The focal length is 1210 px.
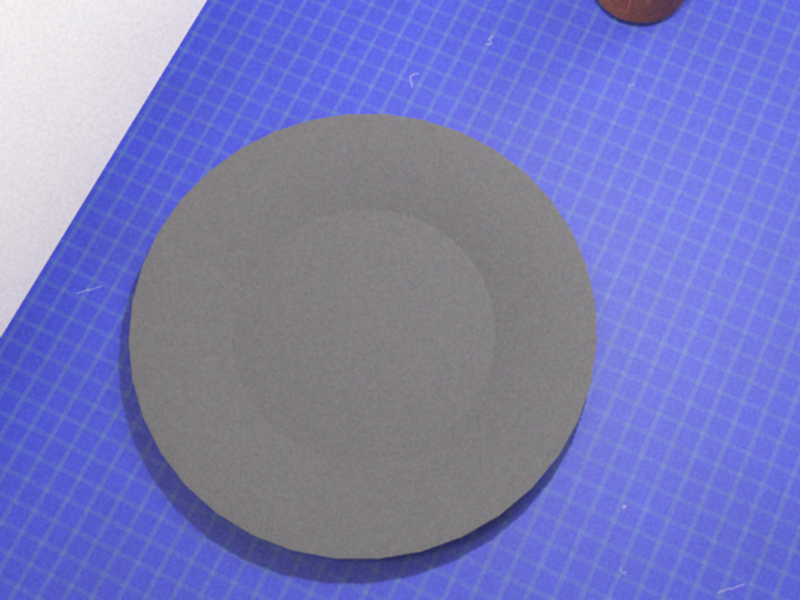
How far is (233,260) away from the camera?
62.7 centimetres

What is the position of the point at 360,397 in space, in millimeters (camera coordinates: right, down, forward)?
(-20, 49, 605)

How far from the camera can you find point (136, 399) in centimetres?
61.2

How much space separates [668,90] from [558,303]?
0.14 metres

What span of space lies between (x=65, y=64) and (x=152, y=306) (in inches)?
4.94

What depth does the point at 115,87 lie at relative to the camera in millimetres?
629

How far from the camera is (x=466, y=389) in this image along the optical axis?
1.983ft

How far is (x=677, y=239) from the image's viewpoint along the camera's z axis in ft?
2.07

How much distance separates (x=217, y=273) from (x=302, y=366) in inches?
2.61

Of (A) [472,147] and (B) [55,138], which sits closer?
(B) [55,138]

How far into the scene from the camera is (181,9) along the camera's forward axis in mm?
663

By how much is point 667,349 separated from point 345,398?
0.16m

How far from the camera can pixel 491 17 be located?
680 mm

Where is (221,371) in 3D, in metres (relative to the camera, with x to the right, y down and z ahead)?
(-0.090, 0.036, 0.609)

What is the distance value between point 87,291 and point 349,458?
0.541ft

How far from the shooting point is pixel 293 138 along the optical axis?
640 millimetres

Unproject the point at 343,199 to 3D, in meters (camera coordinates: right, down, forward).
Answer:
(-0.030, -0.053, 0.639)

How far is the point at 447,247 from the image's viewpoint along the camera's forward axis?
630mm

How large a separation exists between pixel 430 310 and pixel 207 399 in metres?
0.12
